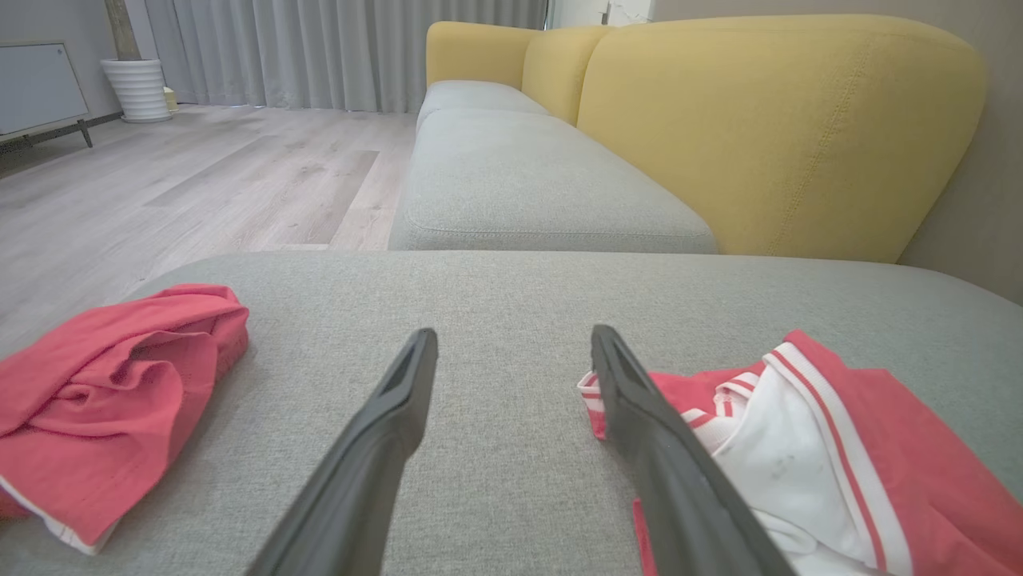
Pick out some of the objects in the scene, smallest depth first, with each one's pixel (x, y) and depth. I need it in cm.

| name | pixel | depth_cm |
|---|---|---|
| red and white shirt | [845, 470] | 17.8 |
| yellow and gray sofa | [833, 137] | 54.8 |
| white plant pot | [137, 86] | 237.4 |
| gray curtain | [368, 55] | 314.0 |

